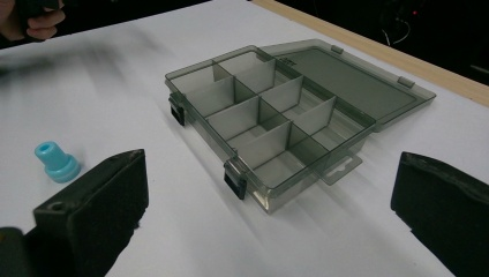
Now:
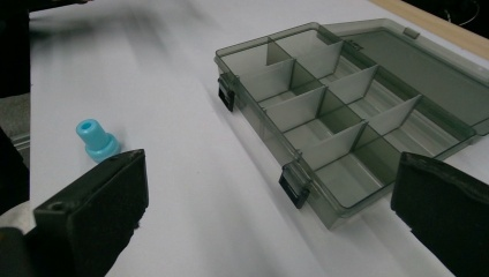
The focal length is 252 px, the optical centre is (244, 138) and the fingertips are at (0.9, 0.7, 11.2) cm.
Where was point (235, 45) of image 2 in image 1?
[183, 69]
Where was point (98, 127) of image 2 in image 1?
[56, 148]
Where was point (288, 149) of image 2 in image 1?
[227, 149]
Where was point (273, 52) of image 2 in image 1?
[218, 72]
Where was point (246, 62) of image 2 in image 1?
[194, 83]
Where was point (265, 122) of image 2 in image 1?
[209, 130]
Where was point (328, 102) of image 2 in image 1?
[264, 109]
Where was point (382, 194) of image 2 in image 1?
[305, 175]
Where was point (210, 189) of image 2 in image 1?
[164, 193]
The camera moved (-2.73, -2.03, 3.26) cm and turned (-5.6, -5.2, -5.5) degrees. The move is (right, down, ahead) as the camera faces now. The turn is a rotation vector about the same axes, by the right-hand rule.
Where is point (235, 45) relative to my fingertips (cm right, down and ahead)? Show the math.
In image 1: (183, 69)
Lens distortion: small
Corrected for the turn = (183, 69) rotated by (5.6, 5.2, 5.5) degrees = (213, 39)
Parallax in x = 213 - 235 = -22 px
Pixels from centre = 213 - 244 = -31 px
Depth = (focal length * move right - pixels from centre * move ahead) / parallax = (252 * (-2.73) - (-31) * 3.26) / (-22) = (-687.96 - (-101.06)) / (-22) = -586.9 / (-22) = 26.7 cm
Right of the camera = (x - centre x) * depth / focal length = (235 - 244) * 26.7 / 252 = -1.0 cm
Down from the camera = (y - centre y) * depth / focal length = (45 - 138) * 26.7 / 252 = -9.9 cm
From the fingertips = (right, down, depth) - fingertips = (-1.0, -9.9, 26.7) - (0.9, 0.7, 11.2) = (-1.9, -10.6, 15.5) cm
Between the fingers? no
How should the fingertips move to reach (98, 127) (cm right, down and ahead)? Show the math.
In image 1: (56, 148)
Lens distortion: small
Corrected for the turn = (56, 148) rotated by (5.6, 5.2, 5.5) degrees = (90, 107)
Parallax in y = 107 - 127 = -20 px
Pixels from centre = 107 - 138 = -31 px
Depth = (focal length * move down - pixels from centre * move ahead) / parallax = (252 * (-2.03) - (-31) * 3.26) / (-20) = (-511.56 - (-101.06)) / (-20) = -410.5 / (-20) = 20.5 cm
Right of the camera ~ -12.0 cm
Down from the camera ~ -0.9 cm
From the fingertips = (right, down, depth) - fingertips = (-12.0, -0.9, 20.5) - (0.9, 0.7, 11.2) = (-12.9, -1.6, 9.3) cm
Between the fingers? no
